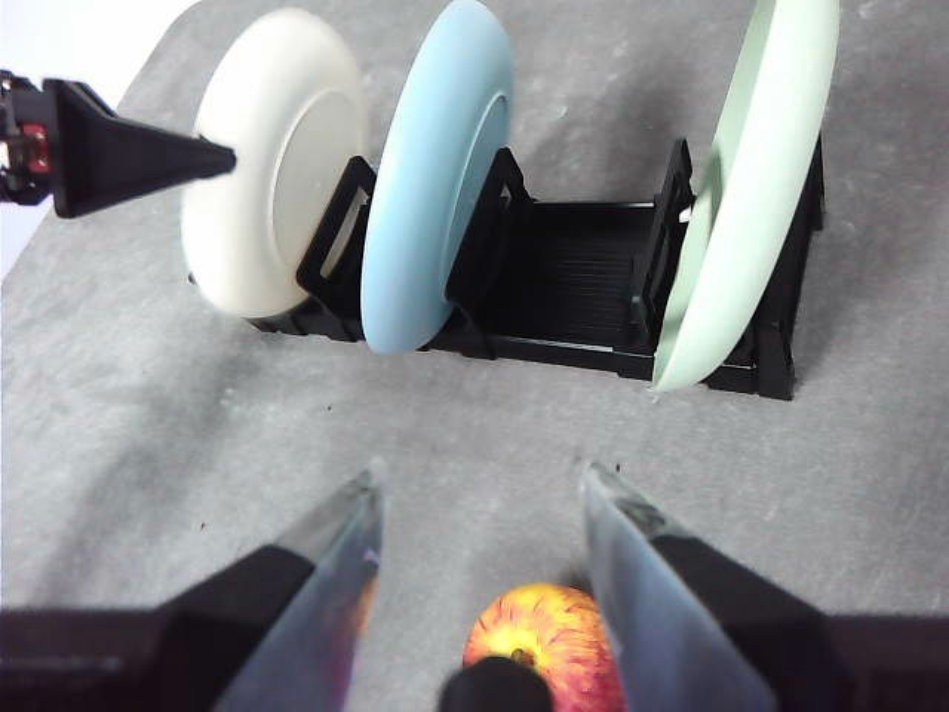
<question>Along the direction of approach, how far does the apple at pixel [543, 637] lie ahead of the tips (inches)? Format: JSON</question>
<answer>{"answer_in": 4.0}</answer>
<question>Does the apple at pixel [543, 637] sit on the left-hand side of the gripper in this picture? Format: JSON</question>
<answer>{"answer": false}</answer>
